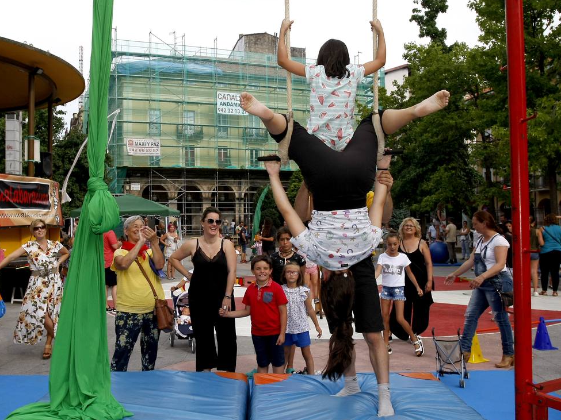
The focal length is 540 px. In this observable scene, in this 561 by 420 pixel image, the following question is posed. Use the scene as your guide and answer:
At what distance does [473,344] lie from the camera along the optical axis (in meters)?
6.40

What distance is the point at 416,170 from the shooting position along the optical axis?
81.9ft

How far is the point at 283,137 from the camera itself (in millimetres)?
3970

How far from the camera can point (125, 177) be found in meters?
35.6

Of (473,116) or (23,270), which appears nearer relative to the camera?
(23,270)

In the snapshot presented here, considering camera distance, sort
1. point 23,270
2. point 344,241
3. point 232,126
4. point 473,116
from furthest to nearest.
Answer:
point 232,126, point 473,116, point 23,270, point 344,241

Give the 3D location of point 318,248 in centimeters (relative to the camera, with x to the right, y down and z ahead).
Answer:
(26, 27, 383)

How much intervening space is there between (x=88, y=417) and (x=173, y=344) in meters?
3.96

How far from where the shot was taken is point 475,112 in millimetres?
18452

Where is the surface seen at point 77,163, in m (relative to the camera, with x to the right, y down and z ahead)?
(-10.06, -2.31, 26.36)

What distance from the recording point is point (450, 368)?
569 centimetres

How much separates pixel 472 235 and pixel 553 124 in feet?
23.7

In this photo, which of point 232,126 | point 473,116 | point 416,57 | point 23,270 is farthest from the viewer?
point 232,126

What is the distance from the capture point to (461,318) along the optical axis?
9.64 meters

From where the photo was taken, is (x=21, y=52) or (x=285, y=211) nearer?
(x=285, y=211)

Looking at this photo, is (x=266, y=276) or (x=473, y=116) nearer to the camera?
(x=266, y=276)

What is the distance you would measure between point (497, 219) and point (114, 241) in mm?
20642

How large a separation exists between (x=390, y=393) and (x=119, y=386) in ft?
6.96

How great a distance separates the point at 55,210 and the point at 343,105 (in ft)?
36.8

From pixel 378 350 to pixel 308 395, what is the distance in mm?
704

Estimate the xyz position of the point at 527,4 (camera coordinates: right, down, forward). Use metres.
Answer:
(6.95, -5.80, 15.79)

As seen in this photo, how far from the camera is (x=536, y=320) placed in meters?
8.60

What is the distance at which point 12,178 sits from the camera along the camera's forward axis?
38.3 feet
